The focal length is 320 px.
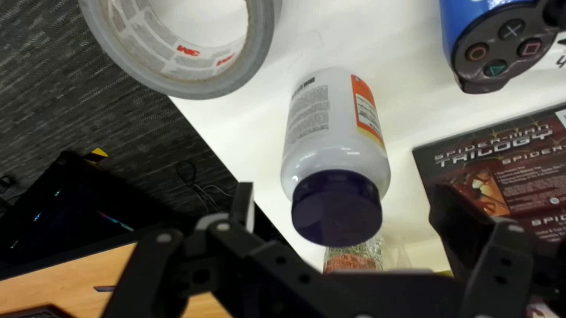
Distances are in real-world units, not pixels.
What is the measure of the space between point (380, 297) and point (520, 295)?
0.03 metres

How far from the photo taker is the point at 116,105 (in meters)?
1.22

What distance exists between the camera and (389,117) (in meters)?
0.25

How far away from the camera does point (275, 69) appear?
23.6cm

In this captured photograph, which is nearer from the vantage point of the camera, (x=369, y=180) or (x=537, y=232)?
(x=369, y=180)

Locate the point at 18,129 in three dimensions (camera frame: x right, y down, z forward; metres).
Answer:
(-1.112, -0.125, 1.361)

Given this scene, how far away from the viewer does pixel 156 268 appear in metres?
0.09

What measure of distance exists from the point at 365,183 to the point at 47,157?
5.553 feet

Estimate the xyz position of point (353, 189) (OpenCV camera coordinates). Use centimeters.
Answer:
(3.4, 1.4, 15.4)

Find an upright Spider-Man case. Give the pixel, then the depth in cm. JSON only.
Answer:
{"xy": [499, 176], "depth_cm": 22.3}

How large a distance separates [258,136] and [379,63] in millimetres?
112

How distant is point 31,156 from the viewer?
1.46m

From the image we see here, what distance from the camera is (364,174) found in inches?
6.48

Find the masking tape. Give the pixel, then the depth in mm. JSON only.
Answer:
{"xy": [208, 85], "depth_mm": 199}

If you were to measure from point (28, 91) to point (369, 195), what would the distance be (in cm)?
149.5

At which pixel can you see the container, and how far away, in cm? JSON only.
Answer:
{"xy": [332, 128], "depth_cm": 17.1}

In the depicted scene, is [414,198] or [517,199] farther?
[414,198]

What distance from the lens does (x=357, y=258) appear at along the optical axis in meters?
0.32

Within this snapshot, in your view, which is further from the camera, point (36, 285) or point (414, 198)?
point (36, 285)

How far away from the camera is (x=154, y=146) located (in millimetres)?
1335
